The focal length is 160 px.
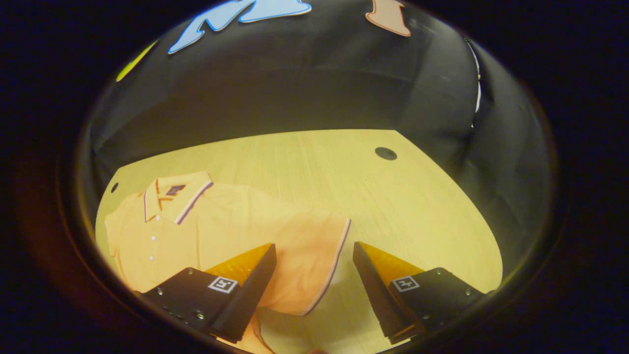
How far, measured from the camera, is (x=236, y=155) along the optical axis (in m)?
0.303

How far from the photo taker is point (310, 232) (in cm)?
18.3

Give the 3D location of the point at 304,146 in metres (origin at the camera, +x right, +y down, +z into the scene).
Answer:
(-0.022, -0.086, 0.337)

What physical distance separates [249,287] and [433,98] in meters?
0.599

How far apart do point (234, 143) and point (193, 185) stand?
174mm

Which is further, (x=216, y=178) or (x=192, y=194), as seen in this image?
(x=216, y=178)

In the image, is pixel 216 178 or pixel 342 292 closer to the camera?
pixel 342 292

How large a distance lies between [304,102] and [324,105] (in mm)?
51

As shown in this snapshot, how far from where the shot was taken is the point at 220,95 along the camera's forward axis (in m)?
0.258

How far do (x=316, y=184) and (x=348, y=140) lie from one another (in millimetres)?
186

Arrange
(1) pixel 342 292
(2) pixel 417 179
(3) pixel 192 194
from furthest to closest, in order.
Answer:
(2) pixel 417 179
(3) pixel 192 194
(1) pixel 342 292

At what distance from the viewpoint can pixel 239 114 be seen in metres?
0.315

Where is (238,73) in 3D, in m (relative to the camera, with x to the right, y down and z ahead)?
(-0.166, -0.265, 0.232)

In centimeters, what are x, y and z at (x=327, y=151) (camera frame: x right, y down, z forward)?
(2.6, -7.3, 32.7)

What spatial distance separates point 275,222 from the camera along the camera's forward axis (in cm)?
19.0

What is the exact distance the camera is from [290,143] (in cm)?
34.4

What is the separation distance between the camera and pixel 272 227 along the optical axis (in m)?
0.185

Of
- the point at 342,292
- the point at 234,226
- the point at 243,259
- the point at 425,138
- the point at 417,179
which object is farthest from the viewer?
the point at 425,138

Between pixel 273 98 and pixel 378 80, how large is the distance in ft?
0.910

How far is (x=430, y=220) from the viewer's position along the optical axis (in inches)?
7.67

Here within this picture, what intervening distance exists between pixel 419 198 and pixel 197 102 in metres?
0.525

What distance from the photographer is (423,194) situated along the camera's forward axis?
0.780ft

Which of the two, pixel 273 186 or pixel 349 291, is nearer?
pixel 349 291
